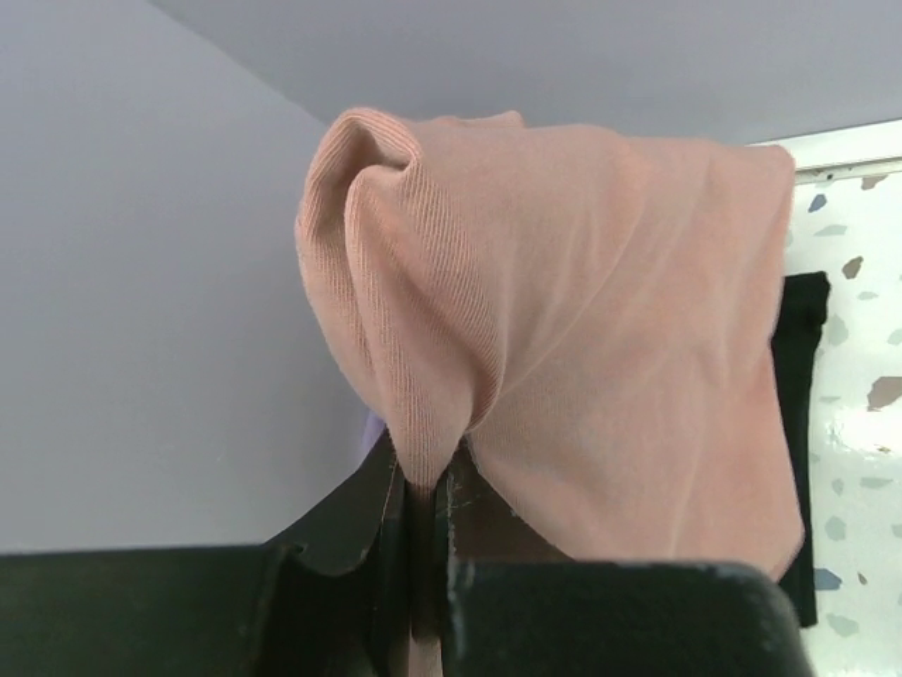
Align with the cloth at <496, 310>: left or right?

Should be right.

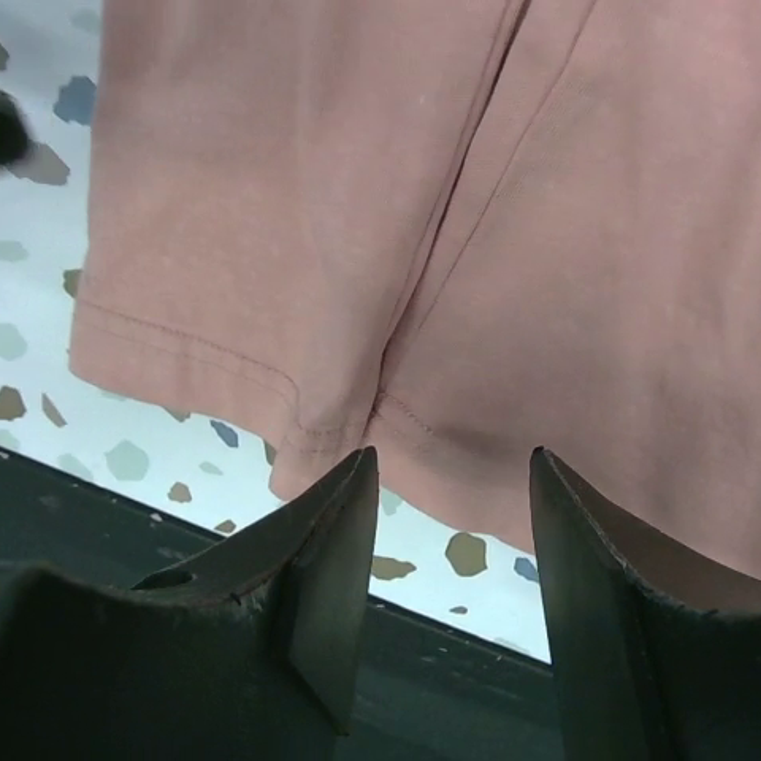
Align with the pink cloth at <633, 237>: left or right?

Should be right.

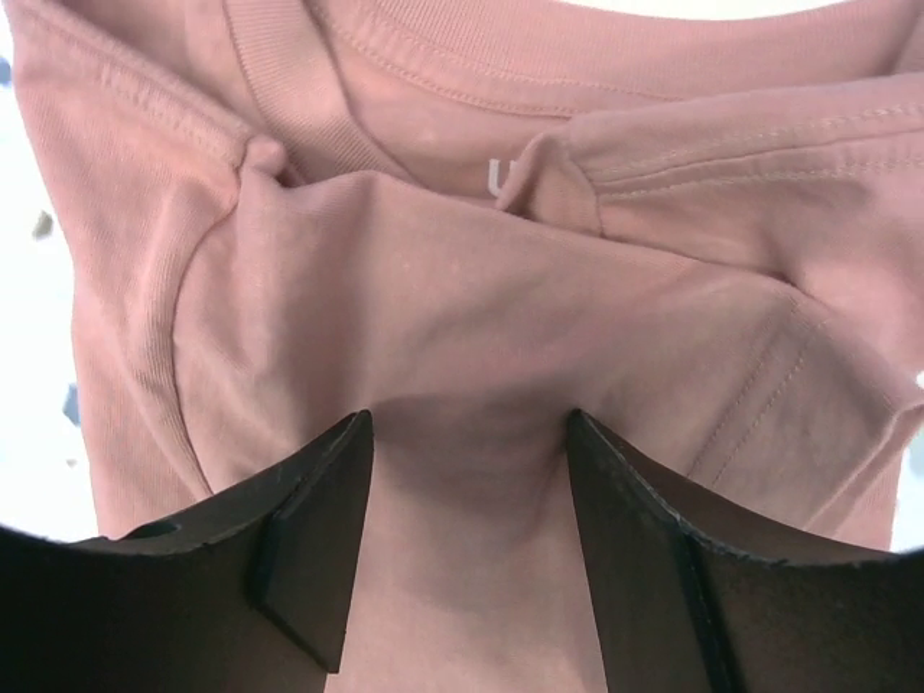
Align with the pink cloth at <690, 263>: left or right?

Should be right.

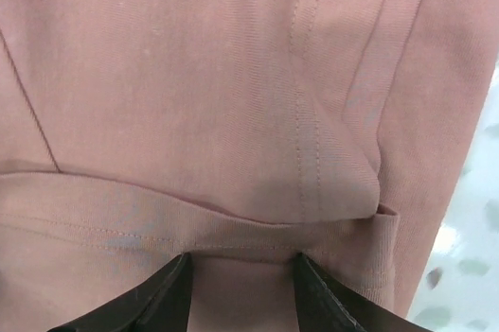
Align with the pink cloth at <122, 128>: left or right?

Should be left.

